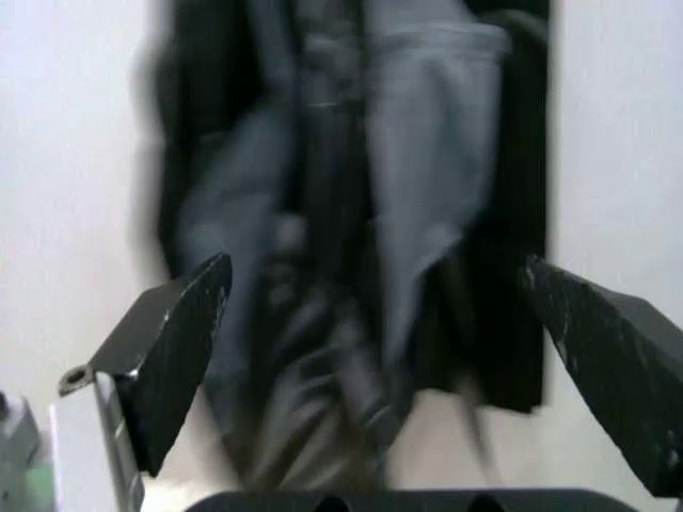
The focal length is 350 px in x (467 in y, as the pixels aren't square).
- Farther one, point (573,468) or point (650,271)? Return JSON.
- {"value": "point (573,468)"}
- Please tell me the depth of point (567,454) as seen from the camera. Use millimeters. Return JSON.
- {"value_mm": 312}
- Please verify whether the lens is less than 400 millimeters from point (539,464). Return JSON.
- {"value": true}
